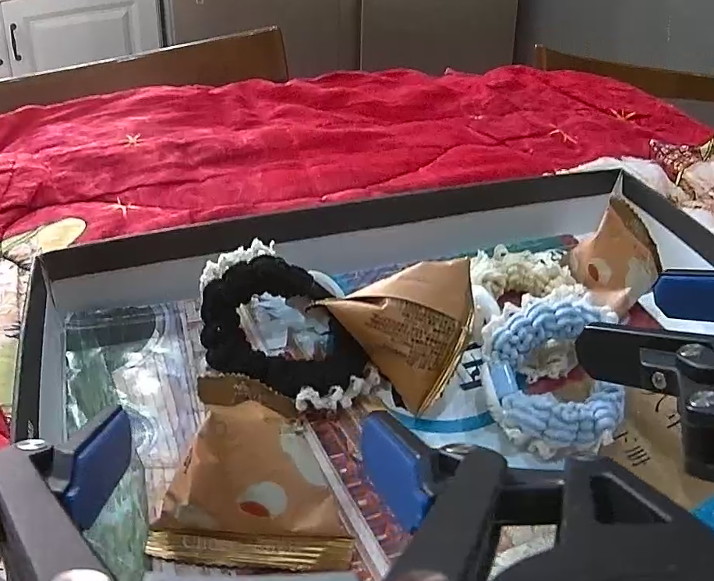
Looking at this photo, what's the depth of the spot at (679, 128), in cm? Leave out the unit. 50.6
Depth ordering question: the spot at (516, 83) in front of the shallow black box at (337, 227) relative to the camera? No.
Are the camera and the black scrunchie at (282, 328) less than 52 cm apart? Yes.
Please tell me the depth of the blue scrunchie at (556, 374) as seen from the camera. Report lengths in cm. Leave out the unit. 21.8
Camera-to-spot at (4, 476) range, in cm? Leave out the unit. 7.9
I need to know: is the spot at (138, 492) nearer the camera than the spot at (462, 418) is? Yes.
